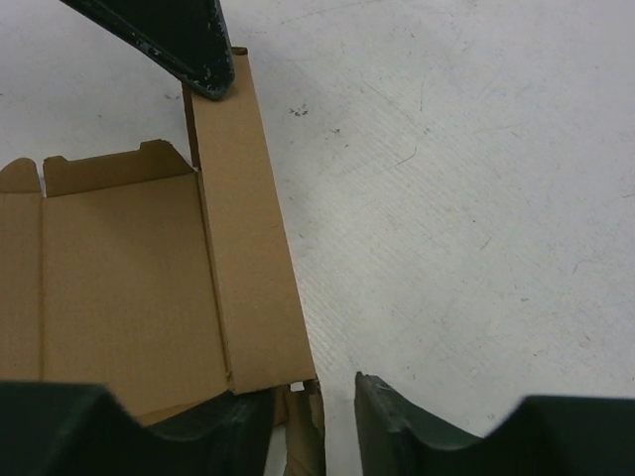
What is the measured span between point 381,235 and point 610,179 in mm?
152

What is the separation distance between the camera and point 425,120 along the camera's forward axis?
0.802 feet

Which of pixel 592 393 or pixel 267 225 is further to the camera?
pixel 592 393

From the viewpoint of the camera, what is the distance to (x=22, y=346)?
0.178 metres

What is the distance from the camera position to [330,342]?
0.190 m

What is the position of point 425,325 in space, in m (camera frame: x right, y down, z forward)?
(0.055, 0.045, 0.196)

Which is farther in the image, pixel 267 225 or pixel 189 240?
pixel 189 240

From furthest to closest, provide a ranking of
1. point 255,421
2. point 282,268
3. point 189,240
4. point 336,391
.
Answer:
point 189,240 > point 336,391 > point 282,268 > point 255,421

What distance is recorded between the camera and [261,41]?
0.848 ft

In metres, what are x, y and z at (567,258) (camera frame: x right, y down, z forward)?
(0.140, 0.012, 0.216)

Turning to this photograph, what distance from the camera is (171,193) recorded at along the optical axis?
21.3cm

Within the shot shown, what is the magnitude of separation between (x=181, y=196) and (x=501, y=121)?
7.98 inches

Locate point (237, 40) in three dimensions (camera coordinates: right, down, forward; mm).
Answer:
(-52, -130, 257)

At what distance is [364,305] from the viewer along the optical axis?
0.198 meters

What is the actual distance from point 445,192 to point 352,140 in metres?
0.063

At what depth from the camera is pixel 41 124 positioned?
0.728ft

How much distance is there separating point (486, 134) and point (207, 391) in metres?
0.217

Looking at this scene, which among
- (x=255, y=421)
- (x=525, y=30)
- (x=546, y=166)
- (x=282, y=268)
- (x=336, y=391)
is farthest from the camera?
(x=525, y=30)

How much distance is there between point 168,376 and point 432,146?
192 millimetres

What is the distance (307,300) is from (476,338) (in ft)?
0.287

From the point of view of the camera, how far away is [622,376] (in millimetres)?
194

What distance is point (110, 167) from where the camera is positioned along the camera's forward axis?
8.16 inches

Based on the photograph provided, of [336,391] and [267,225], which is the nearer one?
[267,225]
